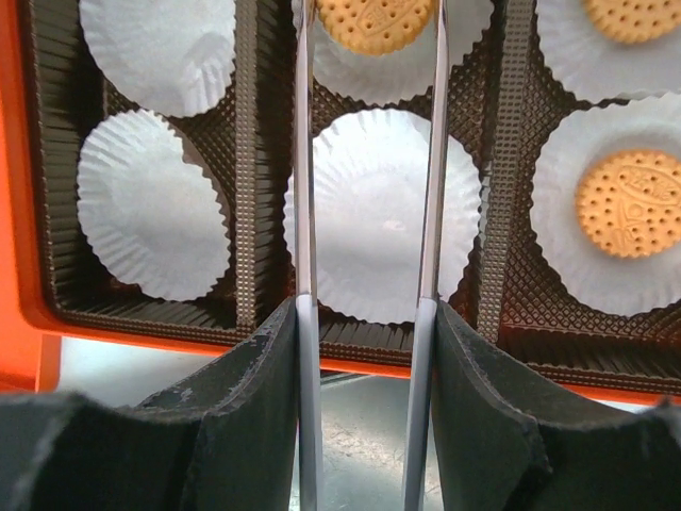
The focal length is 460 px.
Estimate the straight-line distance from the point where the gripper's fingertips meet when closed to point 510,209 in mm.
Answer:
72

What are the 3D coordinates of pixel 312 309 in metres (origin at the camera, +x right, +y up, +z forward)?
(-0.008, -0.015, 0.131)

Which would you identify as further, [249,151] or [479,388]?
[249,151]

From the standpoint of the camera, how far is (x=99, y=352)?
28.5cm

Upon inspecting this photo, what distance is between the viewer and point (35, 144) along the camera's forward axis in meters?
0.215

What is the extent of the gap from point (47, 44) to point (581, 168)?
0.246 meters

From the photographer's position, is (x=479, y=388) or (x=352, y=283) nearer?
(x=479, y=388)

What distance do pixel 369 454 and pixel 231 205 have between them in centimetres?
15.4

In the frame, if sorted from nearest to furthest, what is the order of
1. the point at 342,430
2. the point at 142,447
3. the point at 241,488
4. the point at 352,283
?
the point at 142,447 → the point at 241,488 → the point at 352,283 → the point at 342,430

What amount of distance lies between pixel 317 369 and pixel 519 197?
12.7 centimetres

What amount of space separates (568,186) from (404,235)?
3.03 inches

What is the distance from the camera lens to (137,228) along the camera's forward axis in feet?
0.821

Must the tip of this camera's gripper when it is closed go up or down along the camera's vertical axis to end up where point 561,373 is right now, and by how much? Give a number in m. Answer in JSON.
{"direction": "down", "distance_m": 0.029}

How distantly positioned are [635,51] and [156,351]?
0.287m

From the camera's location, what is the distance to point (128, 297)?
0.795 ft

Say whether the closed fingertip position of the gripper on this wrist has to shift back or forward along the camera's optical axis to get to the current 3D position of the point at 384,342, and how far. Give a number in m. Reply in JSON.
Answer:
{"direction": "forward", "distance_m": 0.048}

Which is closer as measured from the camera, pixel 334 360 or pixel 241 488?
pixel 241 488

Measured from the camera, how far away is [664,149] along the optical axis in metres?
0.184

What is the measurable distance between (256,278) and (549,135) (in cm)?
14.3

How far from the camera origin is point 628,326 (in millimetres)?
203

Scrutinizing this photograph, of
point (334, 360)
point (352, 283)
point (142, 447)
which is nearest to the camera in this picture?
point (142, 447)

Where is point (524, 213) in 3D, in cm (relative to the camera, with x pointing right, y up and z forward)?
(8.4, 1.9, 20.4)

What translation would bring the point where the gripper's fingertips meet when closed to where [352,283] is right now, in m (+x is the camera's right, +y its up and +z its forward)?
(-0.003, 0.003, 0.076)

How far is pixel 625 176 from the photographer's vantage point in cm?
18.9

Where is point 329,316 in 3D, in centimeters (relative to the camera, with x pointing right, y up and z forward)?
(-0.5, -3.0, 22.3)

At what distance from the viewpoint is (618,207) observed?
19.2 cm

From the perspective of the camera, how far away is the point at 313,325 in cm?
13.2
